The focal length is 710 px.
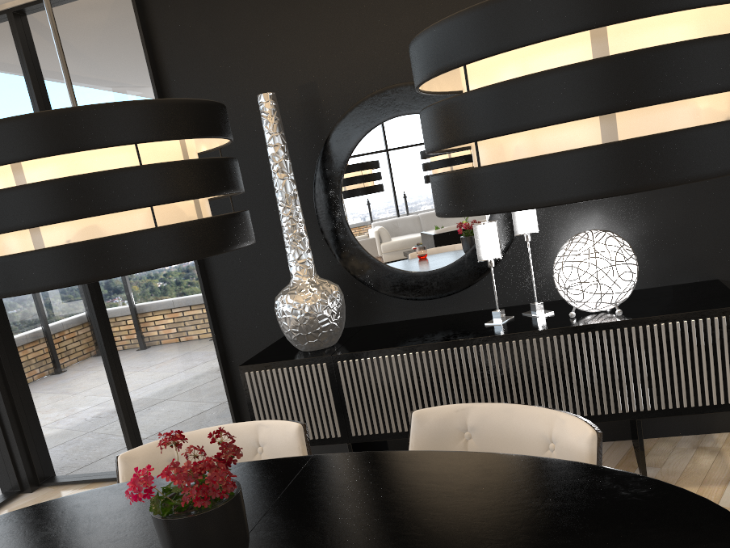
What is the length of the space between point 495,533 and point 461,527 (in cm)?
8

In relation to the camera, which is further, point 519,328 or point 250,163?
point 250,163

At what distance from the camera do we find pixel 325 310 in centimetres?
336

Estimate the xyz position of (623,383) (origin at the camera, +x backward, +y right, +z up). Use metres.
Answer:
(-2.93, 1.08, -0.46)

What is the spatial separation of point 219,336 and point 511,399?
1779mm

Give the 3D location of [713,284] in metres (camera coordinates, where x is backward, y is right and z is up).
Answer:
(-3.24, 1.59, -0.05)

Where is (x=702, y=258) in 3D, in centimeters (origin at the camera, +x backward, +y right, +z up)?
(-335, 159, 7)

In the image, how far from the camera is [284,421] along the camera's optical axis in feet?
7.46

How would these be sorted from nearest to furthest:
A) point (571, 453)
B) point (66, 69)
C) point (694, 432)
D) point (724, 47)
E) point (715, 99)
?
1. point (724, 47)
2. point (715, 99)
3. point (66, 69)
4. point (571, 453)
5. point (694, 432)

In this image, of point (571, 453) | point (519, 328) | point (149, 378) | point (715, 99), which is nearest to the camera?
point (715, 99)

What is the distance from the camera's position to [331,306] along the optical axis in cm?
338

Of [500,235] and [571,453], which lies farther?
[500,235]

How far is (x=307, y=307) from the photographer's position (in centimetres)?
333

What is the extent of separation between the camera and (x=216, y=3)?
3.76 meters

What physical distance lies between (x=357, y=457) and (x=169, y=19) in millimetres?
2805

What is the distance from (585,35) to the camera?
3.04ft

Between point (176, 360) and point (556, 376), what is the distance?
2.25 m

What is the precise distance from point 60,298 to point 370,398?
2158 millimetres

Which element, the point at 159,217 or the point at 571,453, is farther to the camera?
the point at 571,453

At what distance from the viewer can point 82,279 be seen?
3.69ft

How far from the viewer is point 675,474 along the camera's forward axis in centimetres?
308

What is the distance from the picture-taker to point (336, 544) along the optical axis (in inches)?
57.5

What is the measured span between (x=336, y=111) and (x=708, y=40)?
2.94 metres
